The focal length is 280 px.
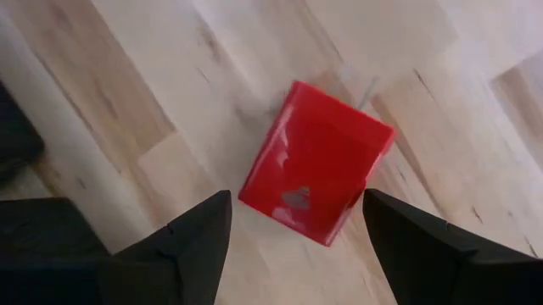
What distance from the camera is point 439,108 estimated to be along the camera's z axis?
12.2 cm

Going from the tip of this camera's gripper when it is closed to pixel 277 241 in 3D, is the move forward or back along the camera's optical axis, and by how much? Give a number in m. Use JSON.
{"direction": "forward", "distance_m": 0.032}

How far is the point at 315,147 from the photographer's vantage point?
0.104 metres

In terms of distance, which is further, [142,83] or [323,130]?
[142,83]

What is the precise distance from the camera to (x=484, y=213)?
125mm

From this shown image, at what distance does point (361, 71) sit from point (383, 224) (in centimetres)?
7.0

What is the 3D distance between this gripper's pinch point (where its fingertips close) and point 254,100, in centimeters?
5.4

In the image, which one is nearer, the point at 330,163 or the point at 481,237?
the point at 481,237

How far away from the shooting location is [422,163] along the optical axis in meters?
0.126

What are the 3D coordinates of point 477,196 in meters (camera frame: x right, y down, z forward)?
(0.091, 0.020, 0.124)

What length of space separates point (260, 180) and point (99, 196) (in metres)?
0.103

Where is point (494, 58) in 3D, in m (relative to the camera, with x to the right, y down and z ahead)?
(0.092, -0.040, 0.116)

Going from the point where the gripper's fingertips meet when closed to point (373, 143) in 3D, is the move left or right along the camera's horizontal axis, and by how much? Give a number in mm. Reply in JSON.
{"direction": "right", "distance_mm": 25}

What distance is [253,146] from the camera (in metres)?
0.136

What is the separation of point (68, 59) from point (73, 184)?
2.67 inches

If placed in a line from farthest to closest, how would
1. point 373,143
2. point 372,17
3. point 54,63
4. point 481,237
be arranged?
point 54,63 > point 372,17 > point 373,143 > point 481,237

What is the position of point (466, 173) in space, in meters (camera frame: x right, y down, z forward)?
(0.086, 0.009, 0.124)

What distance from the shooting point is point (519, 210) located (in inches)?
4.83

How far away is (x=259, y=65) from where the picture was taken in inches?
5.12

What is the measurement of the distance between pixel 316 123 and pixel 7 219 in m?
0.143

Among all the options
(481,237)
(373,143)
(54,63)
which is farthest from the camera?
(54,63)

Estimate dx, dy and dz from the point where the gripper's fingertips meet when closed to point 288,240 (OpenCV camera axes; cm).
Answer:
(-0.4, 2.6, 3.1)

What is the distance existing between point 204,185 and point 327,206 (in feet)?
0.222

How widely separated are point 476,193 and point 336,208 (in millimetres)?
71

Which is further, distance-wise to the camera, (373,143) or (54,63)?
(54,63)

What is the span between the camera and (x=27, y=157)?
0.477 ft

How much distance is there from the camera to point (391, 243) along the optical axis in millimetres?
85
